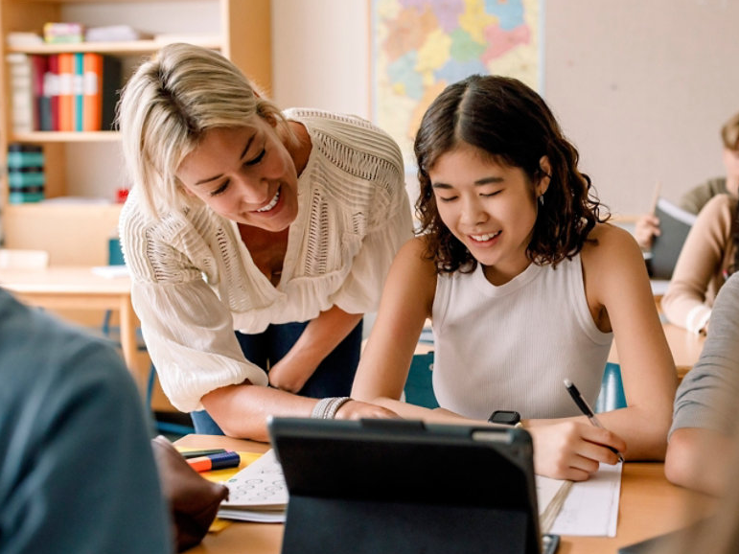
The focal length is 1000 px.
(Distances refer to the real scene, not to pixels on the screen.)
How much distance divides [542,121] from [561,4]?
9.40ft

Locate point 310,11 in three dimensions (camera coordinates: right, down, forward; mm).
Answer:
(-266, -1208, 4622)

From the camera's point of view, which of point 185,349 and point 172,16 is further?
point 172,16

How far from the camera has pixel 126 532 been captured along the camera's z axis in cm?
64

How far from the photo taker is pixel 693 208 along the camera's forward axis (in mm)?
3700

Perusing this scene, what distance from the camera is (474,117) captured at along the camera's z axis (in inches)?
61.7

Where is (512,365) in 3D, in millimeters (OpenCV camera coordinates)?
(243, 151, 1682)

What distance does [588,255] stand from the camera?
1.66 m

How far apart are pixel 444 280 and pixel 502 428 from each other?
851 millimetres

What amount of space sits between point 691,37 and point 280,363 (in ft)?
9.54

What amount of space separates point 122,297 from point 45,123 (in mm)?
1460

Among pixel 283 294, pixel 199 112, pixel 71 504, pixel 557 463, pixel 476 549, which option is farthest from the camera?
pixel 283 294

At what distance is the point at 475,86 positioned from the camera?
1.62 m

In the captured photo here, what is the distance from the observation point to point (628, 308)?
5.12ft

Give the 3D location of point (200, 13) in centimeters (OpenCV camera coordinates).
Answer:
(-76, -119, 465)

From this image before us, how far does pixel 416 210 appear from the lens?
1.81 meters

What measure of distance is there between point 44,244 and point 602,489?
3.83 m

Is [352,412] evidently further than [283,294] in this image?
No

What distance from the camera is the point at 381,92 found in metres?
4.55

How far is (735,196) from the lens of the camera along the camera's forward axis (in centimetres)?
282

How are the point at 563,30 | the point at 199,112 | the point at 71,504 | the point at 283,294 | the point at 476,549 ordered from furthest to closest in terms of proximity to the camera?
the point at 563,30 > the point at 283,294 > the point at 199,112 > the point at 476,549 > the point at 71,504

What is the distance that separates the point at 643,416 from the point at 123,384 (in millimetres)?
927

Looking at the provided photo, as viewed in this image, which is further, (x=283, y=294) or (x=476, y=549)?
(x=283, y=294)
